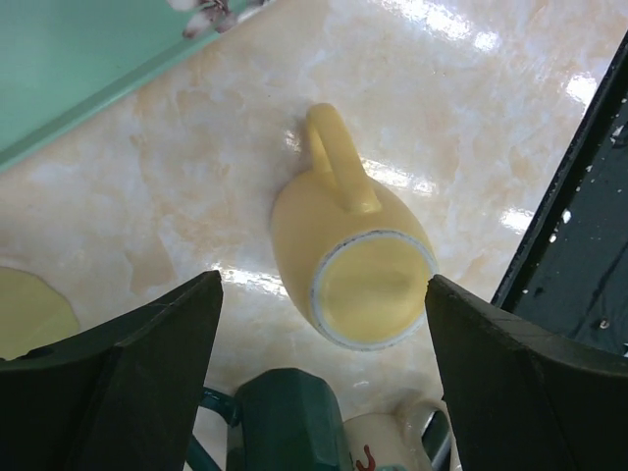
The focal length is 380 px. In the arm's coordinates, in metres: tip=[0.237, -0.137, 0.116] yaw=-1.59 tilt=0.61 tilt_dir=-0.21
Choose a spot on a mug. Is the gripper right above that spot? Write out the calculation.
Mug: at (356, 264)
Spot straight below the gripper: (318, 277)
Error right in the picture: about 0.016 m
Error up in the picture: about 0.004 m
Picture right, in the arm's axes = (cos(yaw), sin(yaw)) = (cos(-1.59), sin(-1.59)) = (-0.019, -1.000)
Picture up, in the arm's axes = (-sin(yaw), cos(yaw)) = (1.000, -0.019)
Move = error right * picture right + error up * picture up = 0.016 * (-0.019, -1.000) + 0.004 * (1.000, -0.019) = (0.004, -0.016) m
Goal = tip + move = (0.237, -0.137) + (0.004, -0.016) = (0.241, -0.153) m
Length of the move = sqrt(0.004^2 + (-0.016)^2) = 0.016 m
Lined up (within 0.02 m)? 0.016 < 0.02, so yes
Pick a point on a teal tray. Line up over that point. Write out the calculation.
Teal tray: at (73, 54)
Spot straight below the gripper: (318, 277)
Error right in the picture: about -0.120 m
Error up in the picture: about 0.099 m
Picture right, in the arm's axes = (cos(yaw), sin(yaw)) = (cos(-1.59), sin(-1.59)) = (-0.019, -1.000)
Picture up, in the arm's axes = (-sin(yaw), cos(yaw)) = (1.000, -0.019)
Move = error right * picture right + error up * picture up = -0.120 * (-0.019, -1.000) + 0.099 * (1.000, -0.019) = (0.101, 0.118) m
Goal = tip + move = (0.237, -0.137) + (0.101, 0.118) = (0.338, -0.019) m
Length of the move = sqrt(0.101^2 + 0.118^2) = 0.155 m
Lined up before moving (within 0.02 m)? 0.155 >= 0.02, so no
